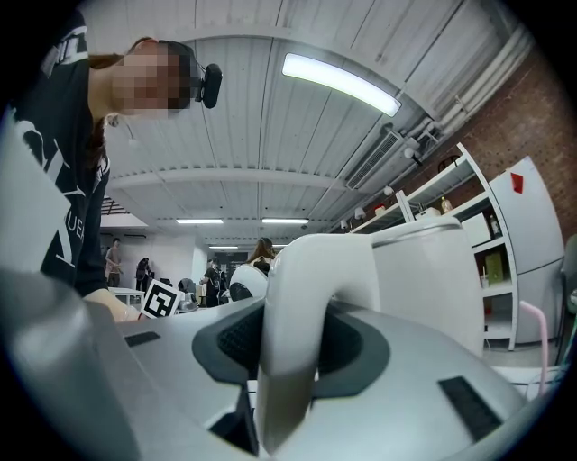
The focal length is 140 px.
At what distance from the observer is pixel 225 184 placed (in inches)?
97.18

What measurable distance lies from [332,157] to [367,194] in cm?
144.7

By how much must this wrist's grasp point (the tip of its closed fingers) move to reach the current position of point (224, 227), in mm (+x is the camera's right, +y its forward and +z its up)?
(-2225, 4125, 175)

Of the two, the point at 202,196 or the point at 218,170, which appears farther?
the point at 202,196

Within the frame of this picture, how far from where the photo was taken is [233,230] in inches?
176.20

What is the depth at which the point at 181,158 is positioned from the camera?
5.549ft

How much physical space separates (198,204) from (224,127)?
2264 millimetres

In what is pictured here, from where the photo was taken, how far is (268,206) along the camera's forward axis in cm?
345.4

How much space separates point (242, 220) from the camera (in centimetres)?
397.1

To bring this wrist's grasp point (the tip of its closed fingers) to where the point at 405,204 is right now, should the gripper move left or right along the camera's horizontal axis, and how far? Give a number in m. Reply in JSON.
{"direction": "right", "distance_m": 1.471}

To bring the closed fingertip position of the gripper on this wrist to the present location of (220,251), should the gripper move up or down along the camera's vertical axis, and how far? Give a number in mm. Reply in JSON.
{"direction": "down", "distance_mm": 737}

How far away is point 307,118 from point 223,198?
7.964ft

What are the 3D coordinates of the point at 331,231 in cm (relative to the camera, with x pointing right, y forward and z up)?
(135.8, 450.7, -2.8)

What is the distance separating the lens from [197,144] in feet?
5.11

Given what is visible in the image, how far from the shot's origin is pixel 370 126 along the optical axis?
1.48 meters

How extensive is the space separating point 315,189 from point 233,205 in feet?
6.79

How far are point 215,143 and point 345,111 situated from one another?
1817mm

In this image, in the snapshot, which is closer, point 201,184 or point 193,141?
point 193,141

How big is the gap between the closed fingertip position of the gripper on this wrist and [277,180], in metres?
2.40

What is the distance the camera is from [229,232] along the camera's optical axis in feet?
14.95

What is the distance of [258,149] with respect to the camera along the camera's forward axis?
1.85m

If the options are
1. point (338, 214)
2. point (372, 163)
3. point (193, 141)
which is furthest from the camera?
point (338, 214)

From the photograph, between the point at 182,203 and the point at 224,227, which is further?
the point at 224,227

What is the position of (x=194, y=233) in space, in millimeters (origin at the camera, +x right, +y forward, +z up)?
(-3551, 4357, -96)

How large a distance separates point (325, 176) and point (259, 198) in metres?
1.57

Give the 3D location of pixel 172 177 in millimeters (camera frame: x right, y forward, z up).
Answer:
(-2077, 1840, 934)

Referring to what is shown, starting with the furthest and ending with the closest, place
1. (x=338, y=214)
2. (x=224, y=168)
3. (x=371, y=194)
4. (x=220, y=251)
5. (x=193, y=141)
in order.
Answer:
1. (x=220, y=251)
2. (x=338, y=214)
3. (x=371, y=194)
4. (x=224, y=168)
5. (x=193, y=141)
